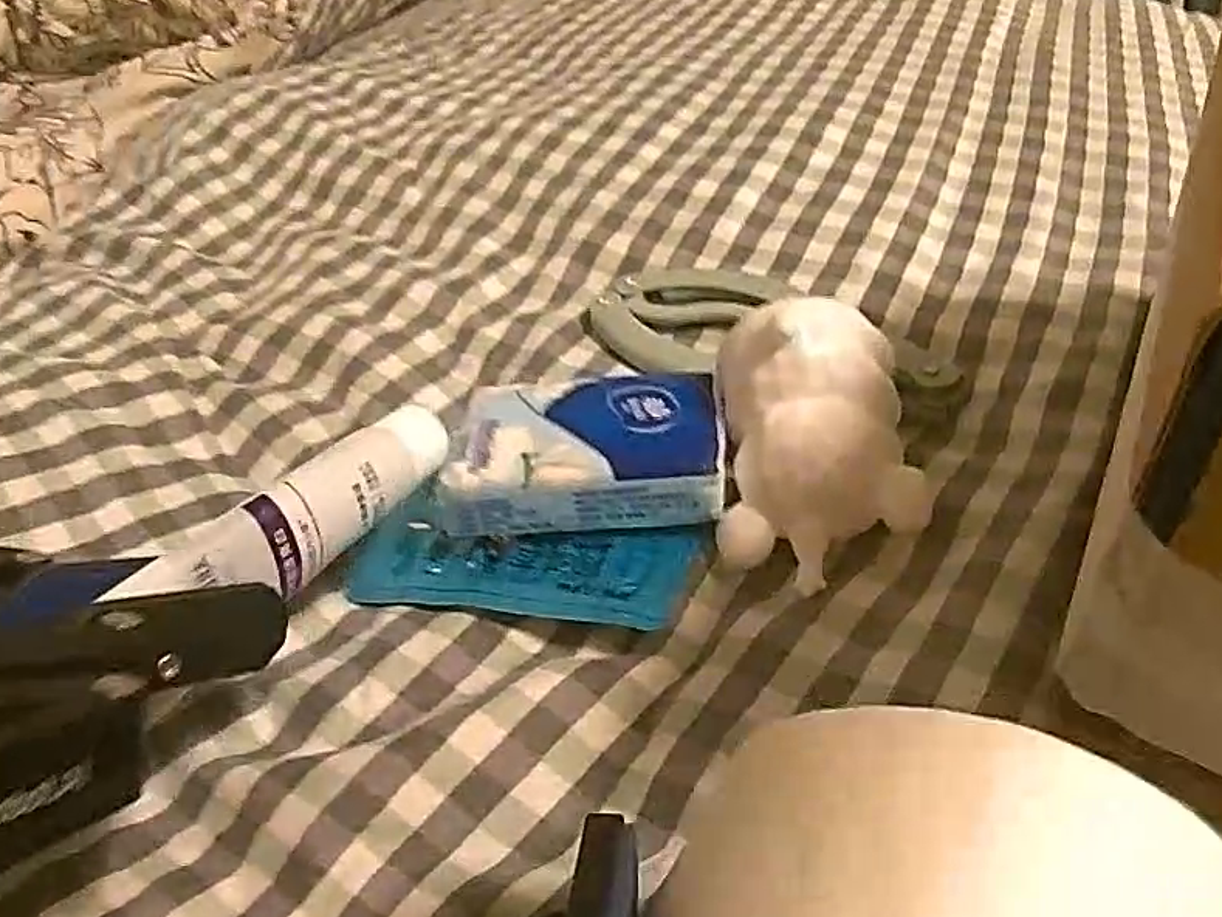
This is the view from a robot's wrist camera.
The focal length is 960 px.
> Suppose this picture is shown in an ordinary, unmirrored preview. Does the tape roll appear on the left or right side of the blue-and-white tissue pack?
right
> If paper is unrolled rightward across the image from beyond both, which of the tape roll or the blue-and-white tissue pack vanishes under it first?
the blue-and-white tissue pack
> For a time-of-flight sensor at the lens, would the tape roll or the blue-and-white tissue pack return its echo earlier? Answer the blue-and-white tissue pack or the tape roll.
the tape roll
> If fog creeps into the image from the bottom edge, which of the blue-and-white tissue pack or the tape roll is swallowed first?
the tape roll
